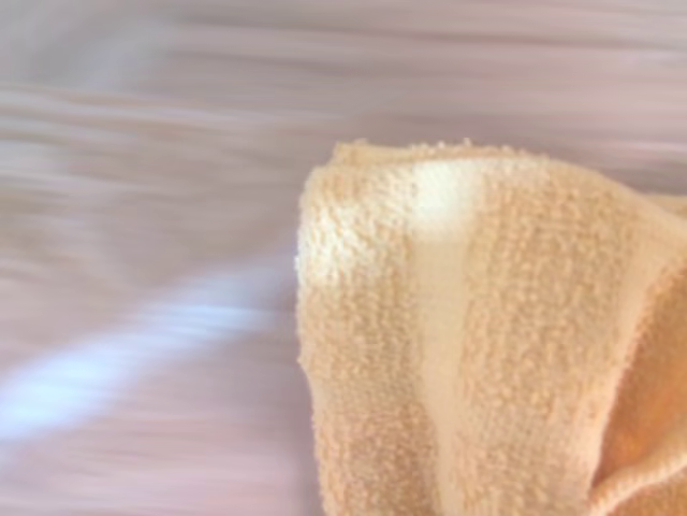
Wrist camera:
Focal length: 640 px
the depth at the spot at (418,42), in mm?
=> 175
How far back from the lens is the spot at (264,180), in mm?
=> 172
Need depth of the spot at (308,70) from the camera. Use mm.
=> 174
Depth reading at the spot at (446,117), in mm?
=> 174
